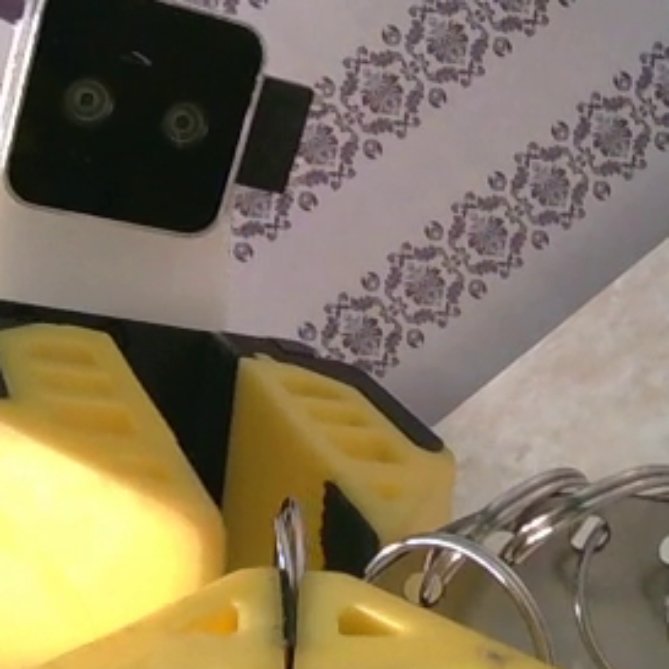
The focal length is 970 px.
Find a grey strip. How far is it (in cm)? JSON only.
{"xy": [481, 238], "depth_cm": 72.2}
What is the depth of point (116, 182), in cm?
18.0
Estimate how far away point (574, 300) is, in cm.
73.7
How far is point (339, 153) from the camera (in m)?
0.70
